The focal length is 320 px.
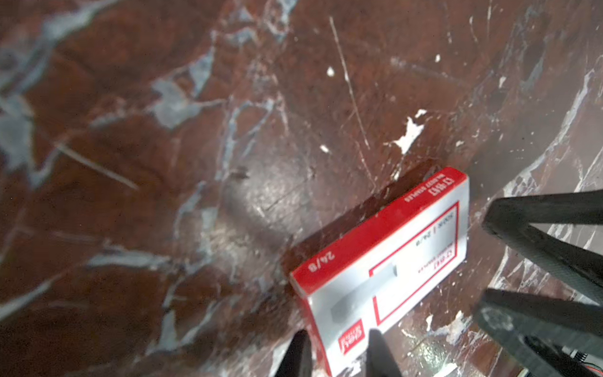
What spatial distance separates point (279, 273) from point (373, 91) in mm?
55

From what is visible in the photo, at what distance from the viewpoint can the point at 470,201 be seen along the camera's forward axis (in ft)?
0.448

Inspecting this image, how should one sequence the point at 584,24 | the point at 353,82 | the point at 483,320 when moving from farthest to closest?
the point at 584,24 > the point at 483,320 > the point at 353,82

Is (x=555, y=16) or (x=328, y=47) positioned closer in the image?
(x=328, y=47)

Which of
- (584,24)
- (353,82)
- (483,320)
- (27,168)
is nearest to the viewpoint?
(27,168)

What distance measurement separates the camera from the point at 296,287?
0.306ft

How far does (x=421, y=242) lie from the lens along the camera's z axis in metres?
0.106

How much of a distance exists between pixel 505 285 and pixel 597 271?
82mm

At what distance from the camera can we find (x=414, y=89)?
0.308 feet

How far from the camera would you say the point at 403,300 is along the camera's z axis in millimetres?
112

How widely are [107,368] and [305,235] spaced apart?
52 millimetres

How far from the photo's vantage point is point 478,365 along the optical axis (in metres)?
0.224

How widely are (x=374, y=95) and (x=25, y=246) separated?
0.261ft

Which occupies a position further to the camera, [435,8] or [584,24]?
[584,24]

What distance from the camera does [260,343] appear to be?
0.331 ft

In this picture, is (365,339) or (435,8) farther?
(365,339)

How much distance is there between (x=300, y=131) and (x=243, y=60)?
21 millimetres

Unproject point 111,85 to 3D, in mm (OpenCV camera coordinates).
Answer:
(-32, -17, 59)

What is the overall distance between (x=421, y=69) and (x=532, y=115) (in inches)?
3.40

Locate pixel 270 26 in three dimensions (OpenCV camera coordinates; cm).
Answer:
(-0.6, -3.2, 6.7)

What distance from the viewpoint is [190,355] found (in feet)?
0.293

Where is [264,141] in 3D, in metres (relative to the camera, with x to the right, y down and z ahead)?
(-0.008, -0.011, 0.077)

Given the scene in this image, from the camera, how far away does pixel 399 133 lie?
3.84 inches
